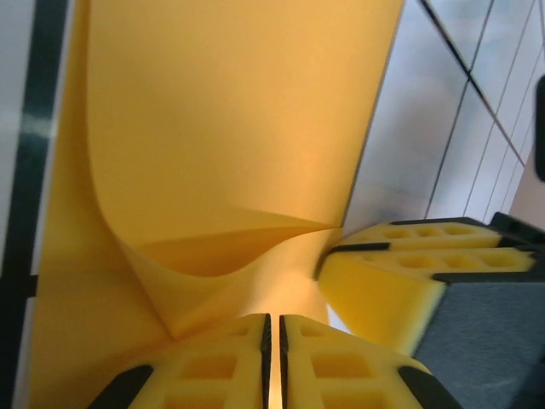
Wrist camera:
Give me the range from the camera to the paper at (230, 128).
8 cm

Is distance camera to the point at (227, 75) smaller than 5.6 cm?
No

Please compare the point at (378, 213) and the point at (255, 285) and say which is nearer to the camera.
The point at (255, 285)

For this image, is the point at (220, 198) less than 4 cm away from the camera?
No

depth of the point at (417, 84)
14 cm

